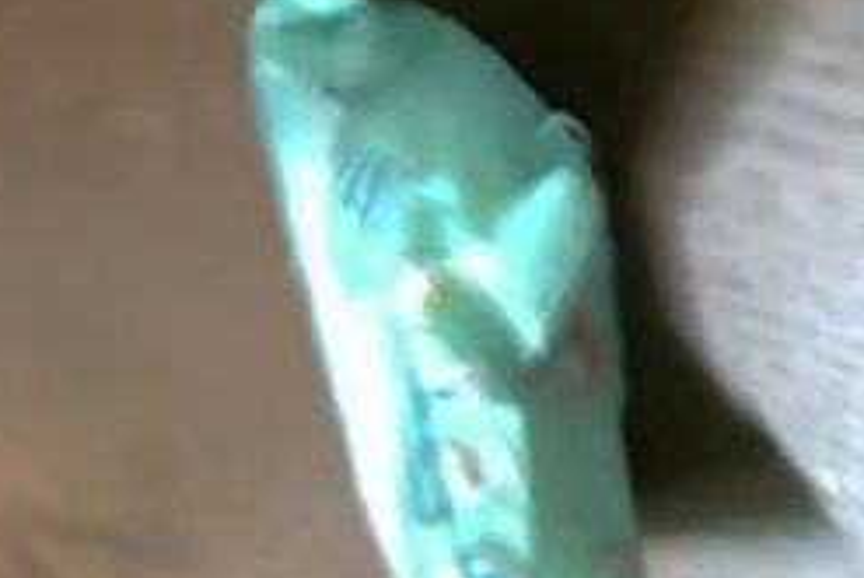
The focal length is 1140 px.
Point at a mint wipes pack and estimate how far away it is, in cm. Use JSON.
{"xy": [432, 166], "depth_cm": 13.5}
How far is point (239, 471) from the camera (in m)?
0.260
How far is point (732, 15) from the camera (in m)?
0.146
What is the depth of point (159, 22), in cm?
20.3
